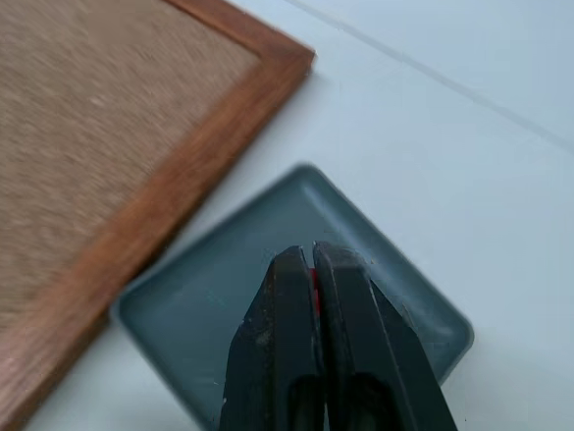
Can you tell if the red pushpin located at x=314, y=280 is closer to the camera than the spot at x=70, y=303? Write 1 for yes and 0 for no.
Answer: 1
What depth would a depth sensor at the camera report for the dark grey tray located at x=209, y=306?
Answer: 11.8 cm
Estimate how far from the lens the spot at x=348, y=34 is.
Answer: 18.7 cm
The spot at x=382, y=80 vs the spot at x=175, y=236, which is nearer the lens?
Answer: the spot at x=175, y=236
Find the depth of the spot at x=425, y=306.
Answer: 13.0 cm
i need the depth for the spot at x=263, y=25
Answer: 17.4 cm
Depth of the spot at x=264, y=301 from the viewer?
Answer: 7.4 cm
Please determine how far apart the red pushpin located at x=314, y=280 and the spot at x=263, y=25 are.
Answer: 13.8 cm
